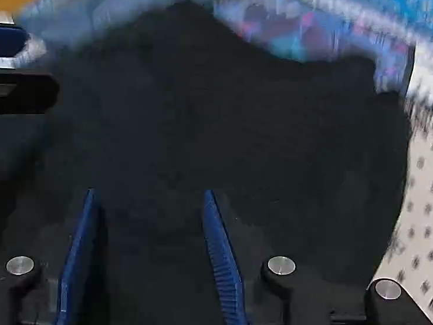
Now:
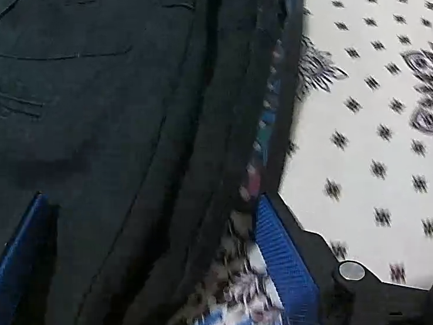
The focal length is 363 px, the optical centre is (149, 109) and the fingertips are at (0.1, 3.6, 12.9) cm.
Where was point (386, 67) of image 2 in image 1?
[428, 253]
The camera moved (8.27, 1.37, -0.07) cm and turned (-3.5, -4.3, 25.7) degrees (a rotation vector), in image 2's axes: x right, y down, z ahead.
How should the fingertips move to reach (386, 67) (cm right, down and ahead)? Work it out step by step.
In image 1: (428, 253)
Lens distortion: too large to triangulate
Depth by eye ≈ 14.5 cm
Right of the camera ≈ 11.4 cm
Down from the camera ≈ -2.0 cm
From the fingertips = (right, down, depth) − fingertips = (11.4, -2.0, 14.5) − (0.1, 3.6, 12.9) = (11.3, -5.6, 1.6) cm
Between the fingers? no
